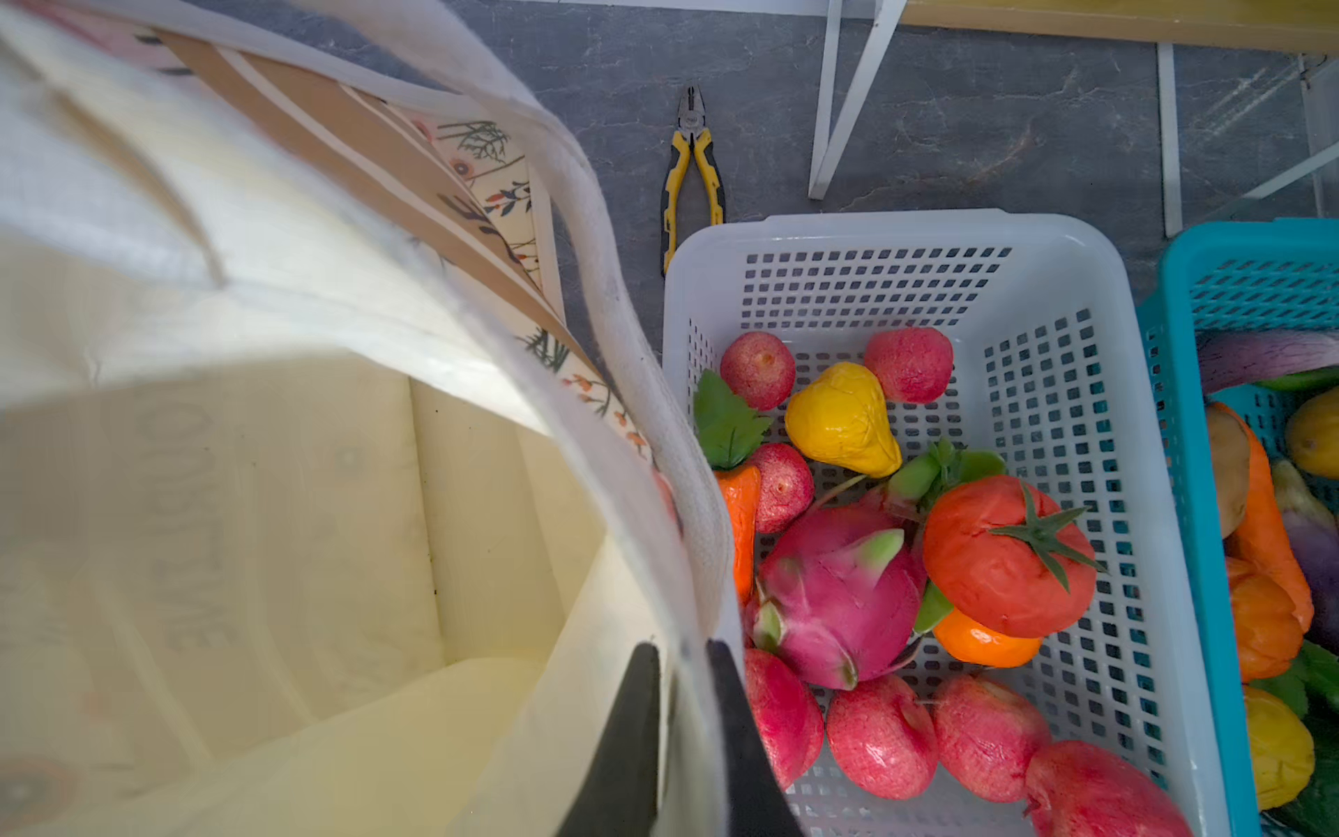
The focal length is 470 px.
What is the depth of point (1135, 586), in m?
0.25
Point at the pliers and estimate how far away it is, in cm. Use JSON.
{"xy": [691, 122], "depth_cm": 41.2}
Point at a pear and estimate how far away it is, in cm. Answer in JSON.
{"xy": [841, 420], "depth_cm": 29.7}
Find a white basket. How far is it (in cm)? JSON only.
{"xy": [869, 232], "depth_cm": 28.4}
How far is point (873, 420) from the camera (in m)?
0.30
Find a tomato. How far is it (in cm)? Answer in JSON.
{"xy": [1006, 559], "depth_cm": 22.8}
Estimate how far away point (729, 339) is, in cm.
36.4
